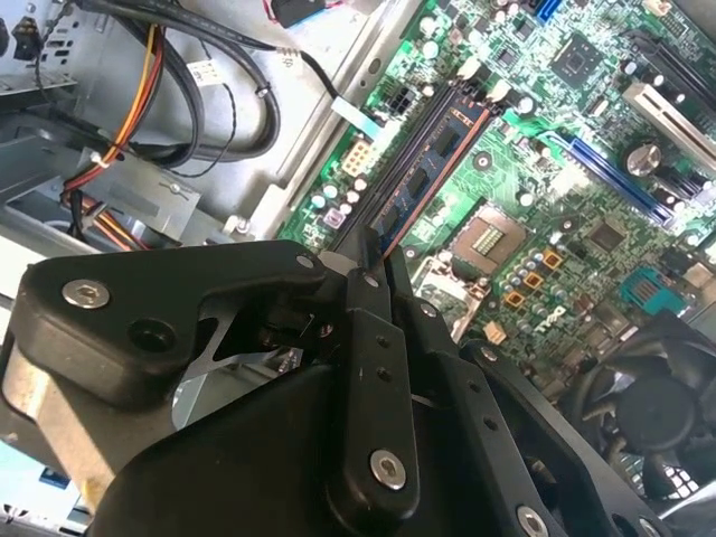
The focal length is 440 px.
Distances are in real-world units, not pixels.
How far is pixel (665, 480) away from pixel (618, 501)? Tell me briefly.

About 7.4 in.

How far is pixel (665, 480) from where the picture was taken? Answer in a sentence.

It's roughly 8.7 in from the lens.

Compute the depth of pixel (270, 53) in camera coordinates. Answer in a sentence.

Pixel (270, 53) sits about 9.9 in away.

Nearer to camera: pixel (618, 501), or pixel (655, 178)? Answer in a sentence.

Pixel (618, 501) is nearer.

